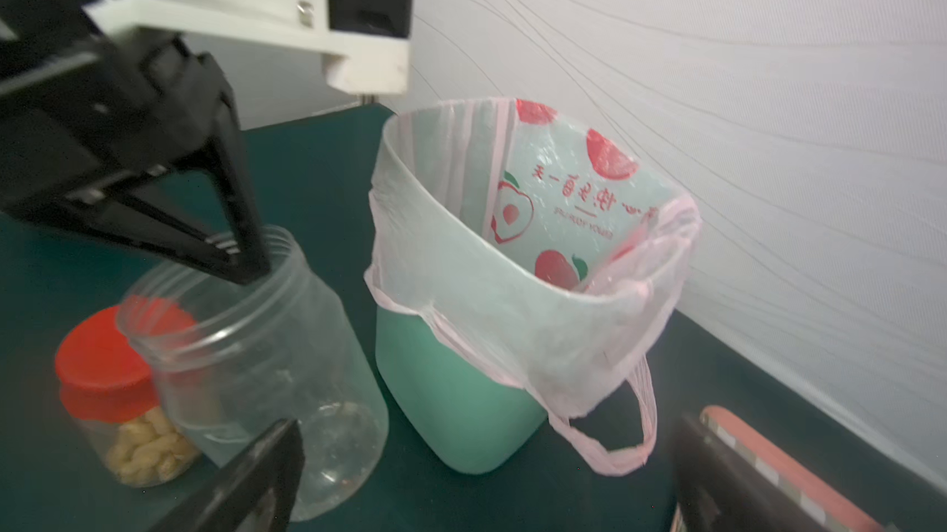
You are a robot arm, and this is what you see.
Input: Lateral offset direction of the red lid relative to the TCP: left or right?
Output: My answer: left.
Input: What distance lies between the mint-green bin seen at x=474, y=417 and the tips of the gripper?
Output: 9.2 inches from the fingertips.
Input: What's the along-axis gap between the gripper tips and the red lid?
Output: About 3.7 inches.
